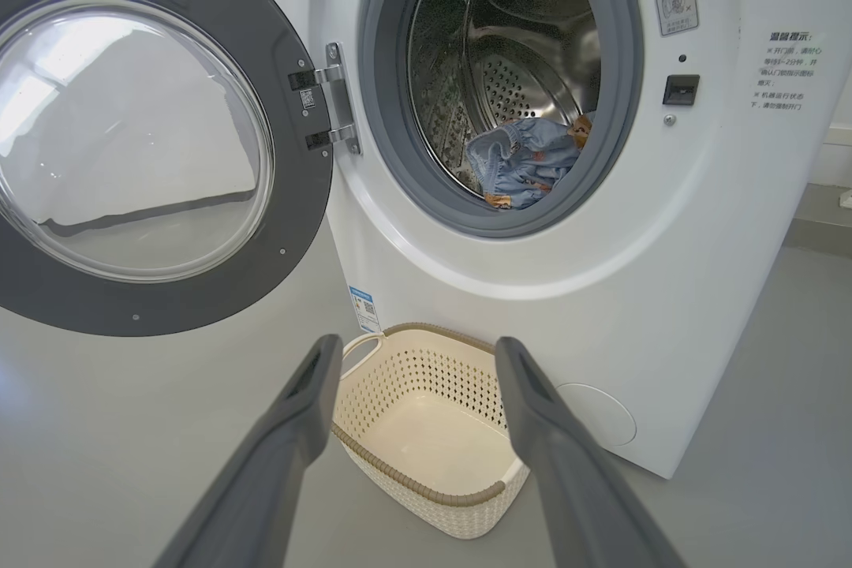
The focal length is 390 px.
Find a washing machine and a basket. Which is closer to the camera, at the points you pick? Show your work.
Washing machine: at (145, 136), depth ≈ 39.1 cm
Basket: at (419, 415), depth ≈ 61.5 cm
Compare the depths: 39.1 < 61.5
Closer to the camera: washing machine
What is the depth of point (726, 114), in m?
0.26
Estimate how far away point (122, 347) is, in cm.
87.2
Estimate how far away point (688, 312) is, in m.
0.34
